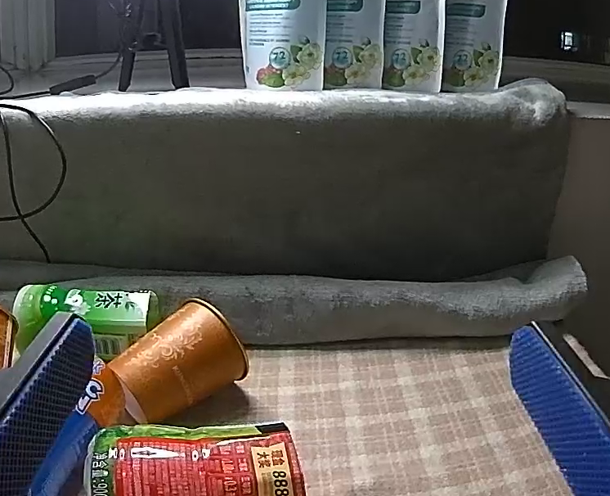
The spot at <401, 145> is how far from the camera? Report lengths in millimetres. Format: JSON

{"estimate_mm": 415}

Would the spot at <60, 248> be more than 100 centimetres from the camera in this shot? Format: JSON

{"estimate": false}

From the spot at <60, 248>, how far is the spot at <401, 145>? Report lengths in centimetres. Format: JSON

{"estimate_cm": 32.5}

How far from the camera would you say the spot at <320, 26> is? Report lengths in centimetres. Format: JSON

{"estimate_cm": 47.8}

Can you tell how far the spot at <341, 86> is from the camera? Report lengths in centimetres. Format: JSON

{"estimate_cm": 51.8}

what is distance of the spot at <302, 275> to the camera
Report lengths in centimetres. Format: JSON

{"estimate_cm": 43.2}

